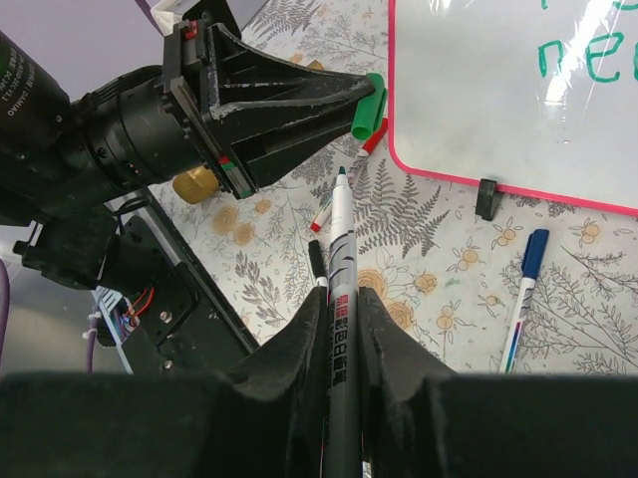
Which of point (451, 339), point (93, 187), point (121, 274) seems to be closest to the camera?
point (93, 187)

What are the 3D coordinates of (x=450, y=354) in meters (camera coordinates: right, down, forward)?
(0.106, 0.092, 0.339)

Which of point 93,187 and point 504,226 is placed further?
point 504,226

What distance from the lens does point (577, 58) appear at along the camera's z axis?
277mm

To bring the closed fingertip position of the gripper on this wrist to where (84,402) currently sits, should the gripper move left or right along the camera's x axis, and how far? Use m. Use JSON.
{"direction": "left", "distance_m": 0.027}

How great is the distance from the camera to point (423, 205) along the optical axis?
402mm

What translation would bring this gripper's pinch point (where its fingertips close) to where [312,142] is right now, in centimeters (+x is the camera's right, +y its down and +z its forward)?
(-1.2, -7.3, 9.0)

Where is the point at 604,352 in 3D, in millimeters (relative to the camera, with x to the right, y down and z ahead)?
(200, 79, 286)

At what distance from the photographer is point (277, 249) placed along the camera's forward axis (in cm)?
47.0

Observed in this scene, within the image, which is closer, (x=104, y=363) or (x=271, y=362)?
(x=271, y=362)

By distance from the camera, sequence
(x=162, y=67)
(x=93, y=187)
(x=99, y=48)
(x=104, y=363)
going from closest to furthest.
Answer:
(x=162, y=67) < (x=93, y=187) < (x=104, y=363) < (x=99, y=48)

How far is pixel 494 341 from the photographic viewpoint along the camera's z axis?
32.5 cm

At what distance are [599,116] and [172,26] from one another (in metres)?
0.288

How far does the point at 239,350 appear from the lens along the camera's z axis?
0.442 meters

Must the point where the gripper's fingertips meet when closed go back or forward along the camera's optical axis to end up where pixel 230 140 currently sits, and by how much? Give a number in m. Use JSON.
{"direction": "forward", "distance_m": 0.077}

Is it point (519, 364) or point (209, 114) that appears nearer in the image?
point (209, 114)

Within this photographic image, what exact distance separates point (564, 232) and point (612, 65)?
12.5cm

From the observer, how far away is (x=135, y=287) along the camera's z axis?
0.523 metres

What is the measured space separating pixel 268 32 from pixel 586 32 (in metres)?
0.479

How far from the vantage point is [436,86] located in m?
0.350

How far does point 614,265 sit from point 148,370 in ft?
1.532

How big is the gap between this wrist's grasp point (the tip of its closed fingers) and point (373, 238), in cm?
27.1

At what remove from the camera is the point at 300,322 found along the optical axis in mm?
110

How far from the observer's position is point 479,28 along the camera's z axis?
31.1 cm

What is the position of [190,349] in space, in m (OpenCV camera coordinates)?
(-0.138, 0.120, 0.475)

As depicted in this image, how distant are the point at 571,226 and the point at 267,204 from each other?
314 millimetres

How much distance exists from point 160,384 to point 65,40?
0.756 metres
